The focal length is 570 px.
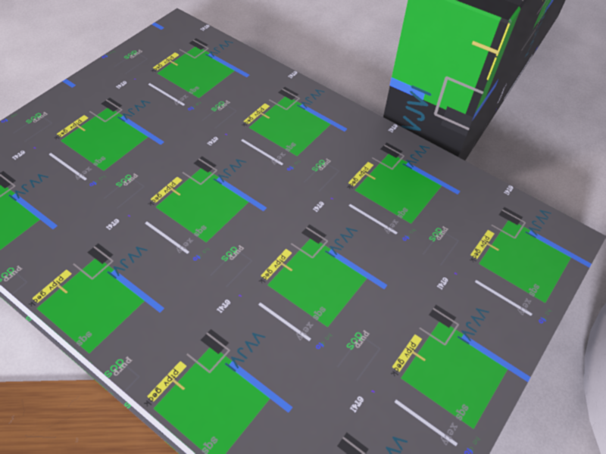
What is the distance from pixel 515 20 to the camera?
19.7 cm

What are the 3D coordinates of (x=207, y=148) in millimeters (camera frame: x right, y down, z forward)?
(-39, -32, 231)

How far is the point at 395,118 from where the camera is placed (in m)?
0.25

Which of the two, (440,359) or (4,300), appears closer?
(440,359)

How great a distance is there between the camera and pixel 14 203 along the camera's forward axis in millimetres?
211

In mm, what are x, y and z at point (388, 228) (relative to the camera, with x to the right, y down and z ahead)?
(32, 1, 212)

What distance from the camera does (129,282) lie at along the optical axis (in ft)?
0.64

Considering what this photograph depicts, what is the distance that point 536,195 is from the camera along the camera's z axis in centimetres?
26.5

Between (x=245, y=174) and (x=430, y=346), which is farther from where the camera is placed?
(x=245, y=174)

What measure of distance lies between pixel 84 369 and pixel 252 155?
10.2cm

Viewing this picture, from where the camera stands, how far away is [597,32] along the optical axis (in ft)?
1.12

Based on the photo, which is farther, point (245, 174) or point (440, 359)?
point (245, 174)

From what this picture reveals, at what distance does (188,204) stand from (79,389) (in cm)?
7.6

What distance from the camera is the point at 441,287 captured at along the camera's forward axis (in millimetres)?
198

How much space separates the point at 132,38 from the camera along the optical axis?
0.883 ft

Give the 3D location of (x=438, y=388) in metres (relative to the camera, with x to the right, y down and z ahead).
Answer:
(0.042, 0.050, 0.177)

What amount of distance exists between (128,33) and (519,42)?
0.685 ft

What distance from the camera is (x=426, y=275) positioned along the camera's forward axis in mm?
201

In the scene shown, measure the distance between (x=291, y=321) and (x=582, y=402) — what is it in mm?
113

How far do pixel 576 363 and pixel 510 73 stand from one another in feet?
0.44

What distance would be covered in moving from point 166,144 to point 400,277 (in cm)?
10.7
